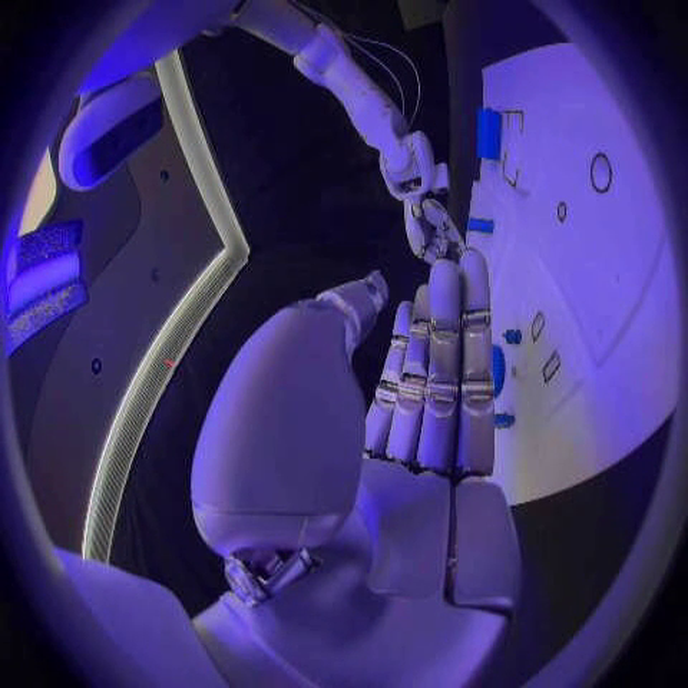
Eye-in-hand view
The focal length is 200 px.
Estimate the distance between the camera and the spot at (476,241).
263 mm.

Estimate the distance between the camera and the spot at (503,274).
191 mm.

Estimate the distance between the camera and the spot at (480,197).
237 mm.

Estimate the distance between the camera and the spot at (503,363).
196 mm.

Estimate the distance between the camera and the spot at (498,306).
213 mm.

Estimate the distance between the camera and the spot at (515,268).
163 mm.

I need the actual distance from the spot at (476,241) to the spot at (503,363), not the on-screen one.
171 mm.

